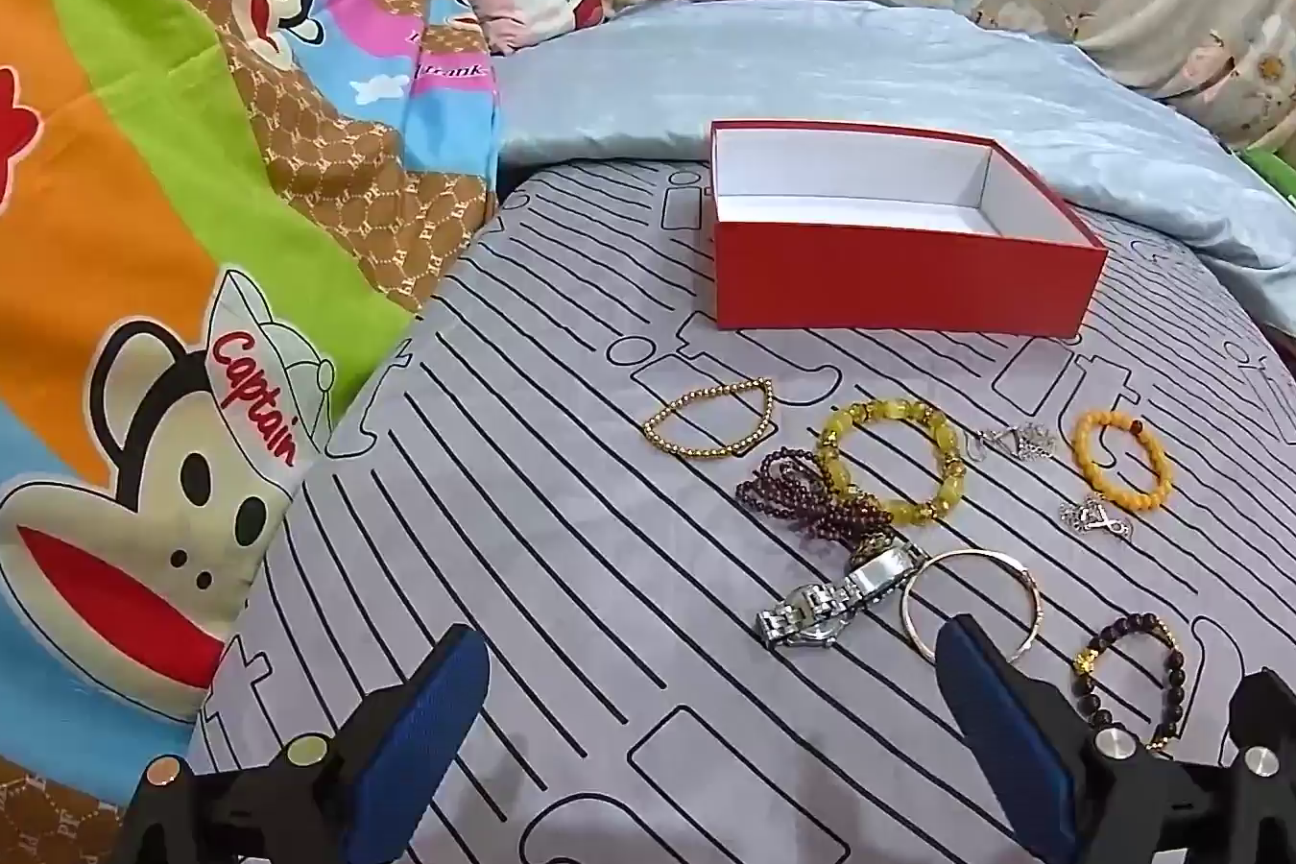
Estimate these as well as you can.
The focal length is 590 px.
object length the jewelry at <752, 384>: 6.1 cm
